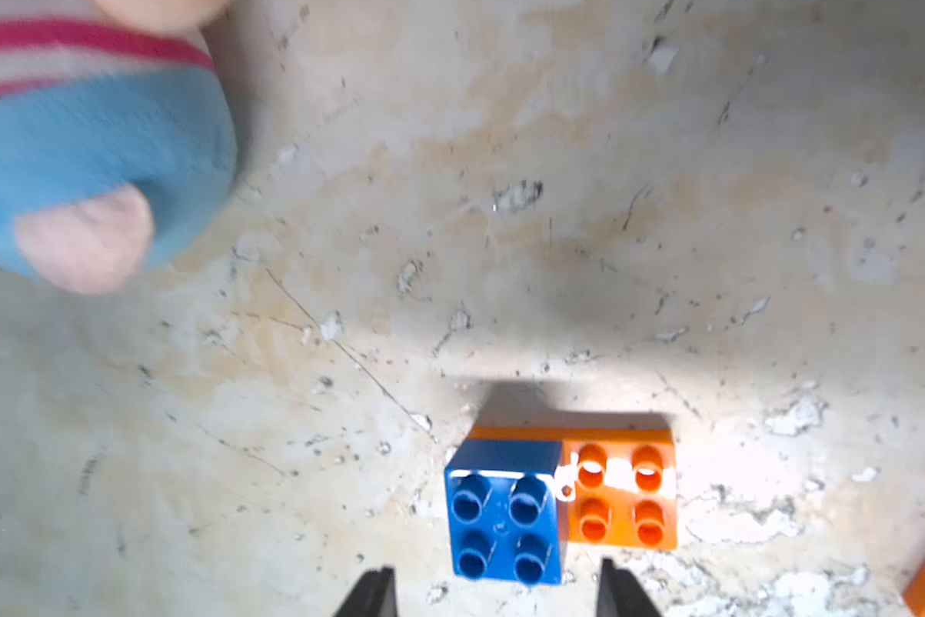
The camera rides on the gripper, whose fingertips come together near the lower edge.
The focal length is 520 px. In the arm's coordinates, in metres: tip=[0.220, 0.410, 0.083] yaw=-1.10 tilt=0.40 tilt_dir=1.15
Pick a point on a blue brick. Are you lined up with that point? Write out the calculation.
Blue brick: pixel (506, 515)
Spot straight below the gripper: (519, 486)
Error right in the image ≈ -0.003 m
Error up in the image ≈ -0.008 m
Image right, in the arm's axes = (cos(yaw), sin(yaw)) = (cos(-1.10), sin(-1.10)) = (0.454, -0.891)
Image up, in the arm's axes = (-sin(yaw), cos(yaw)) = (0.891, 0.454)
Move = error right * image right + error up * image up = -0.003 * (0.454, -0.891) + (-0.008) * (0.891, 0.454) = (-0.008, -0.001) m
Goal = tip + move = (0.220, 0.410) + (-0.008, -0.001) = (0.212, 0.409) m
Length of the move = sqrt((-0.008)^2 + (-0.001)^2) = 0.008 m
Lined up (within 0.02 m)? 0.008 < 0.02, so yes
